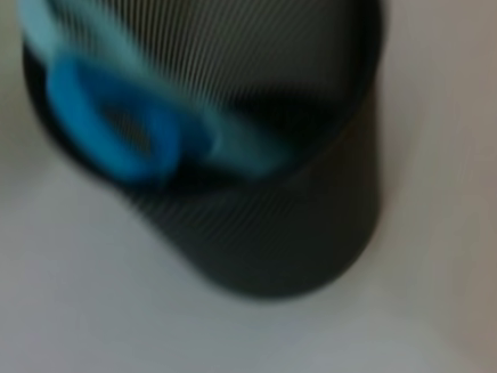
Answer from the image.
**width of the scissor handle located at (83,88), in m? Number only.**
0.033

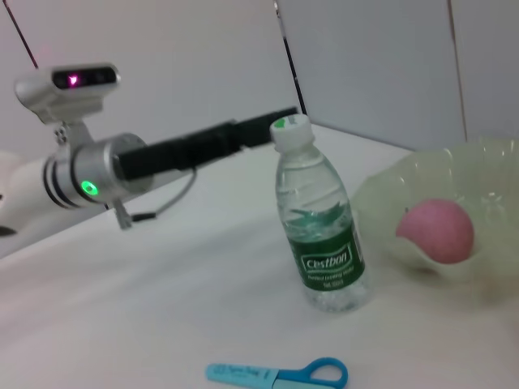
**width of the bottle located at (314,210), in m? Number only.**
0.057

